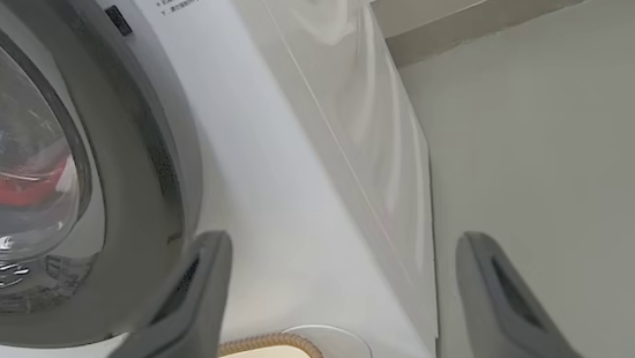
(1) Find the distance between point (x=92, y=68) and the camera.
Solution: 34.6 centimeters
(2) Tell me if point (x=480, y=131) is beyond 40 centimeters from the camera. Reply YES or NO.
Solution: YES
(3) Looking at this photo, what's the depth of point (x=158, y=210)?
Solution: 41.8 centimeters
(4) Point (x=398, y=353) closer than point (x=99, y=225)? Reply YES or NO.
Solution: NO
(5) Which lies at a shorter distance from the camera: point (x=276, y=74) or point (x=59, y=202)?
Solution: point (x=276, y=74)
